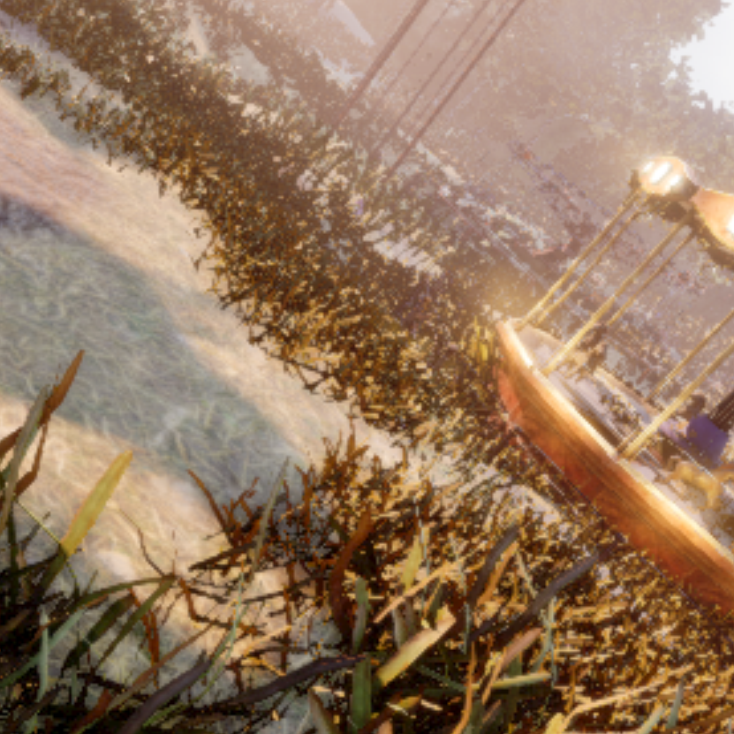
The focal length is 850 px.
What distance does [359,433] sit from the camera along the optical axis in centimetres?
712

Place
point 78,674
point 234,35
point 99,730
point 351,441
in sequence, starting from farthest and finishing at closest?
point 234,35 → point 351,441 → point 78,674 → point 99,730

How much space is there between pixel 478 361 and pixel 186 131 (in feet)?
22.2

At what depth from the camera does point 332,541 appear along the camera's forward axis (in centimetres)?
500

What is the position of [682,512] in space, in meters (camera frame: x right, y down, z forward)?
(4.29, 2.01, 12.16)

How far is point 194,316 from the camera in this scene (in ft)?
22.1

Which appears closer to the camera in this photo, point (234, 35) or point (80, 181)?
point (80, 181)

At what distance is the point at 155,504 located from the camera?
14.5 ft

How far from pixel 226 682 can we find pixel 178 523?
3.18 ft

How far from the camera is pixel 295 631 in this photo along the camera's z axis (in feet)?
14.4

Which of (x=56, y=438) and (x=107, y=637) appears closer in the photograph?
(x=107, y=637)

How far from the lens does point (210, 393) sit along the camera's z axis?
5868mm

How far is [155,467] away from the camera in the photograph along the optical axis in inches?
185

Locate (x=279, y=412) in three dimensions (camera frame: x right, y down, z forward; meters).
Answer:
(-0.69, 0.34, 6.38)

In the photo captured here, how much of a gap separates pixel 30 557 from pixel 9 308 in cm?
200

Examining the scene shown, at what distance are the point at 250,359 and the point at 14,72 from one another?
4.63m

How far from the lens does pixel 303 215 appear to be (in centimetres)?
1670

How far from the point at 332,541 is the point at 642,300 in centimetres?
5982

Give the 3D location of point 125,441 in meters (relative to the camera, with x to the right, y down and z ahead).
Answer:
(-1.38, 0.42, 4.71)

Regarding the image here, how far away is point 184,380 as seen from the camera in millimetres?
5762

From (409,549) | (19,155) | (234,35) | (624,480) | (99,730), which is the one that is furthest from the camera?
(234,35)

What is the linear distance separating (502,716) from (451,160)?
52.5 meters

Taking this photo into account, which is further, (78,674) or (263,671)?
(263,671)
